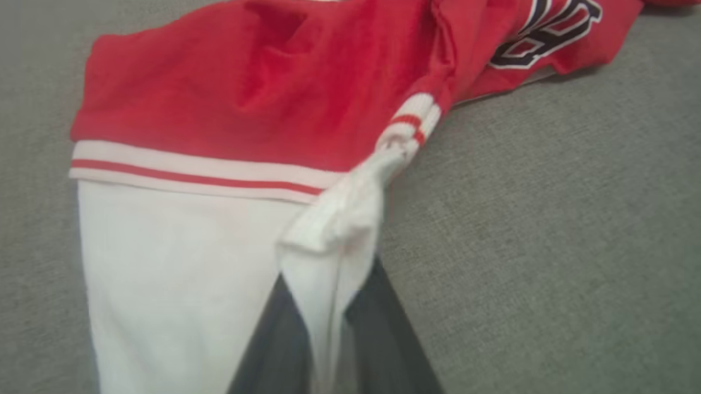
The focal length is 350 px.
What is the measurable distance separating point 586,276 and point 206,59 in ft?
0.594

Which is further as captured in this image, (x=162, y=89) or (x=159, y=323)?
(x=162, y=89)

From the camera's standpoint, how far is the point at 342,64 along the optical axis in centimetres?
14.8

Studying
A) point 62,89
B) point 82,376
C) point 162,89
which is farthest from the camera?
point 62,89

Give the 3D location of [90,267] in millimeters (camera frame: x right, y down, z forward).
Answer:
(-98, 27, 124)

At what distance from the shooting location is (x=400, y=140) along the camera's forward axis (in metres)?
0.099

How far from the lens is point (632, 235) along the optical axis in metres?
0.157

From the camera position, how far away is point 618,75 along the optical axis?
20.7 centimetres

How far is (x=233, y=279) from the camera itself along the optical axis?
0.410 ft

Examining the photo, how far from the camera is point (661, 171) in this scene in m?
0.175

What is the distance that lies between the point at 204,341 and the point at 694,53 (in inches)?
13.29

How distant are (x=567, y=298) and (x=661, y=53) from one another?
0.195 metres

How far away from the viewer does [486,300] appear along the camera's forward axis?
0.448 ft

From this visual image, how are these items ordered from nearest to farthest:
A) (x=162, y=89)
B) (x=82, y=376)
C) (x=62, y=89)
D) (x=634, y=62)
(x=82, y=376) → (x=162, y=89) → (x=62, y=89) → (x=634, y=62)

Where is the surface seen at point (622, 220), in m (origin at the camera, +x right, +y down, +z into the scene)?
(0.125, 0.011, 0.160)

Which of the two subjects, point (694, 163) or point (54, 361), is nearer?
point (54, 361)

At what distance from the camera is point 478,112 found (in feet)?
0.596

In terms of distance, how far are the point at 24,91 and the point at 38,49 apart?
4.1 centimetres

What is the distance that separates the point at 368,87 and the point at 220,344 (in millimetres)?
116

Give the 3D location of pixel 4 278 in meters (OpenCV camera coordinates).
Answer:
(-0.131, 0.031, 0.121)

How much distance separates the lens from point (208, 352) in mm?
113

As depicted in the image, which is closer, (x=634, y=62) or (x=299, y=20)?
(x=299, y=20)

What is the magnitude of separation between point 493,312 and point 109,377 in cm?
13.9
